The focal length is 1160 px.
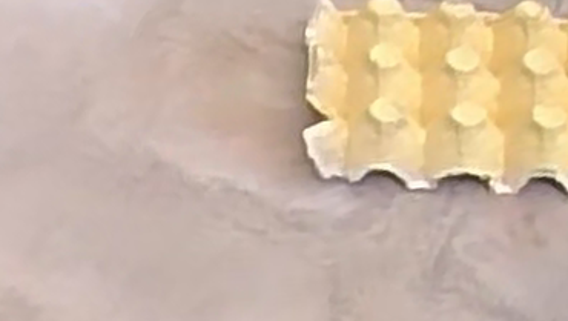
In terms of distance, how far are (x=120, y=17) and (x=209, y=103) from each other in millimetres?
118

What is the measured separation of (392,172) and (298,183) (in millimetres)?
58

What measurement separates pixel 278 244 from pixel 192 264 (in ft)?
0.171

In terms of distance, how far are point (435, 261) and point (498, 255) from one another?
0.122 feet

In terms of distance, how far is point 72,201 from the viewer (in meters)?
0.713

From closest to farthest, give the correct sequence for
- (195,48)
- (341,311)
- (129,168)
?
(341,311)
(129,168)
(195,48)

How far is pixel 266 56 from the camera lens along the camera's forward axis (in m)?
0.788

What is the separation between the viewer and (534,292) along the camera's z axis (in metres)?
0.663

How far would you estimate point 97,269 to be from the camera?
2.232ft

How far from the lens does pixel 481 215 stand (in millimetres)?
696

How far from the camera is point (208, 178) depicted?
71.9cm

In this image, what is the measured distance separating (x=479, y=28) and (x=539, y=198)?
124 mm

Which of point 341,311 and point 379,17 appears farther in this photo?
point 379,17

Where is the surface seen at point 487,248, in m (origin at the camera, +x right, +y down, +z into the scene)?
(0.120, 0.051, 0.684)

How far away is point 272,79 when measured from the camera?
2.519 ft

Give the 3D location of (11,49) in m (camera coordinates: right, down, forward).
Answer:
(-0.192, -0.078, 0.810)

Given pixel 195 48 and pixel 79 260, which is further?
pixel 195 48

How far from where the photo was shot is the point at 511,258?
0.678 meters

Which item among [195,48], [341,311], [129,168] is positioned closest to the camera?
[341,311]

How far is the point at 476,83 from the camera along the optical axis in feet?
2.397

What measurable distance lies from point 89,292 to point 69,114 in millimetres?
146

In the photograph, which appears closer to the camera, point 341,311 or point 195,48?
point 341,311

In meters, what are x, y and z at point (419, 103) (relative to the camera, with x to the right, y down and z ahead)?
(0.088, -0.037, 0.748)
